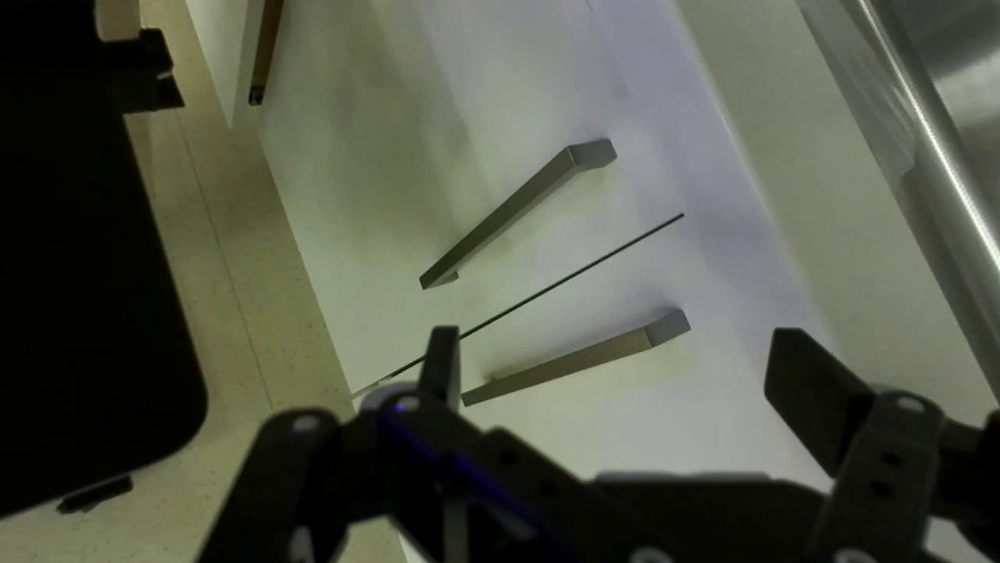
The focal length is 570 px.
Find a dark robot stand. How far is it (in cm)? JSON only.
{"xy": [85, 313], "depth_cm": 21.2}
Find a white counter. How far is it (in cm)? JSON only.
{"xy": [751, 101], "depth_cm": 25.0}
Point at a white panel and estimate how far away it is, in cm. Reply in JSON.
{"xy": [223, 47], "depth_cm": 87.3}
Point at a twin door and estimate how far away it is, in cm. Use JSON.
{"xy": [367, 218], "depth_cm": 65.6}
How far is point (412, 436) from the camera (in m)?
0.105
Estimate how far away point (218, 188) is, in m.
1.008
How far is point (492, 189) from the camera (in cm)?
42.4
